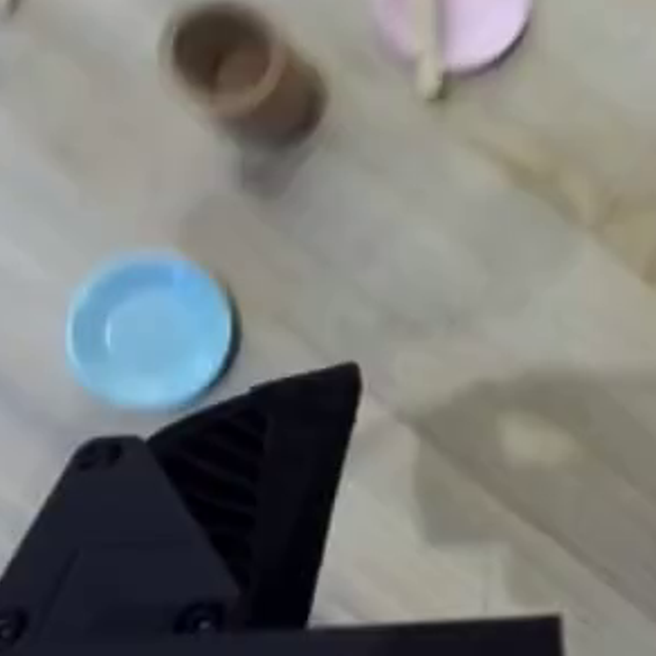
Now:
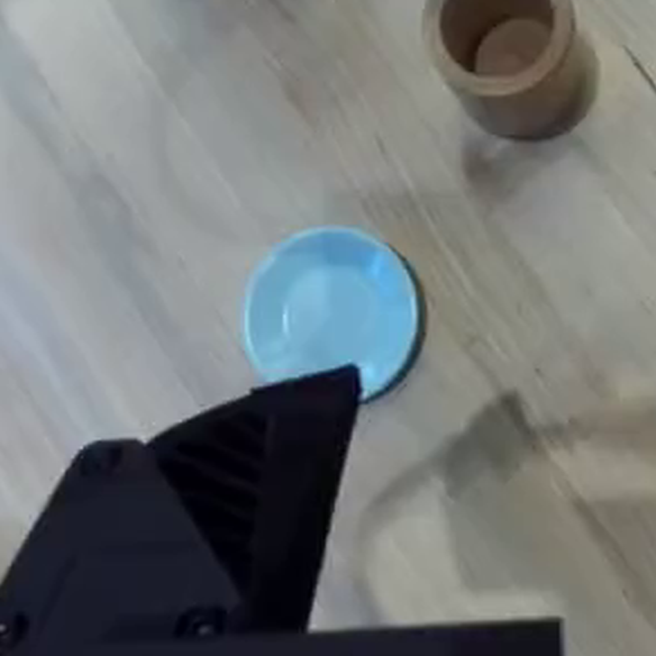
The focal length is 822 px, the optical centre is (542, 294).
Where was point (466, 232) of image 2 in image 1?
[251, 235]
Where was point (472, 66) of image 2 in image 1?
[215, 92]
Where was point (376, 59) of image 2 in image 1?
[128, 111]
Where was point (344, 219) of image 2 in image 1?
[140, 252]
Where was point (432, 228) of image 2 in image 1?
[220, 239]
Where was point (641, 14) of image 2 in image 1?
[346, 23]
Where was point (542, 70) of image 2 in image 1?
[272, 83]
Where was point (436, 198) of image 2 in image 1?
[217, 214]
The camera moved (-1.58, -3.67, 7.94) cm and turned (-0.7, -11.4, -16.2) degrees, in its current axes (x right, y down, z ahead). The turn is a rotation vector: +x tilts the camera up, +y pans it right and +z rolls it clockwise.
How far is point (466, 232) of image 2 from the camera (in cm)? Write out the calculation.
Same point in image 1: (251, 235)
Lens distortion: small
Without the rotation = (251, 235) rotated by (0.7, 11.4, 16.2) degrees = (450, 175)
Shift in y = 175 - 232 = -57 px
Pixels from centre = 175 - 294 = -119 px
Depth = (focal length × move down - pixels from centre × move ahead) / shift = (822 × (-3.67) - (-119) × 7.94) / (-57) = (-3016.74 - (-944.86)) / (-57) = -2071.88 / (-57) = 36.3 cm
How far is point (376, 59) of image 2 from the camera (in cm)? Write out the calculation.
Same point in image 1: (128, 111)
Lens distortion: small
Without the rotation = (128, 111) rotated by (0.7, 11.4, 16.2) degrees = (376, 34)
Shift in y = 34 - 59 = -25 px
Pixels from centre = 34 - 294 = -260 px
Depth = (focal length × move down - pixels from centre × move ahead) / shift = (822 × (-3.67) - (-260) × 7.94) / (-25) = (-3016.74 - (-2064.4)) / (-25) = -952.34 / (-25) = 38.1 cm
